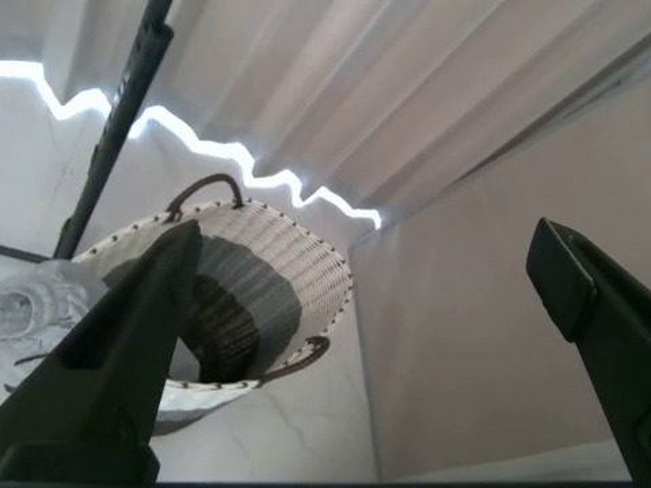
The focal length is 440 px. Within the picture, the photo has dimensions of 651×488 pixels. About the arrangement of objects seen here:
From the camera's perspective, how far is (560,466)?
0.900 meters

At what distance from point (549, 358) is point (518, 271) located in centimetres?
23.3

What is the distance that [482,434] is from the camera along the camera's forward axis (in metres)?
1.047

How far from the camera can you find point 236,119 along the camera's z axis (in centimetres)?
136.0

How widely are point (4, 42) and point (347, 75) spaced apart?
2.948 ft

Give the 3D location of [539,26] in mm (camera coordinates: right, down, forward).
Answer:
(569, -580, 1142)

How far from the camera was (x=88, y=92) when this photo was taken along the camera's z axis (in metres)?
1.236

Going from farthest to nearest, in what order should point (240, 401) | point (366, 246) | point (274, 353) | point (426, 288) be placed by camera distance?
point (366, 246) → point (426, 288) → point (240, 401) → point (274, 353)

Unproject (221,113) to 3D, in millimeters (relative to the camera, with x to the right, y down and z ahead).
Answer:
(-316, -398, 1329)

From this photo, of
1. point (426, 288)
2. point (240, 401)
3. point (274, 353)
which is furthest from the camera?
point (426, 288)

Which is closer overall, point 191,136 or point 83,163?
point 83,163

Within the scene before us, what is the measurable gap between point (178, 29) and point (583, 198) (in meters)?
1.090

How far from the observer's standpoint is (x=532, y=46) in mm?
1185

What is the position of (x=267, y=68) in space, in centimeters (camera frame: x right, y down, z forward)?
(-16.1, -48.9, 121.2)

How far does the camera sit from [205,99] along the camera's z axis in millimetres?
1290

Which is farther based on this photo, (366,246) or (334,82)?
(366,246)

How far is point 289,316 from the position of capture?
0.993 metres

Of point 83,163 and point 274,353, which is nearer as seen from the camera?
point 274,353

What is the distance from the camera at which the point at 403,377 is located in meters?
1.272

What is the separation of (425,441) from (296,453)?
34.2 cm

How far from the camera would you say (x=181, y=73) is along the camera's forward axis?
4.003 ft

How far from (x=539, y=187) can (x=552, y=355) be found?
44.9 cm

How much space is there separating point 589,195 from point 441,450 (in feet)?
2.423
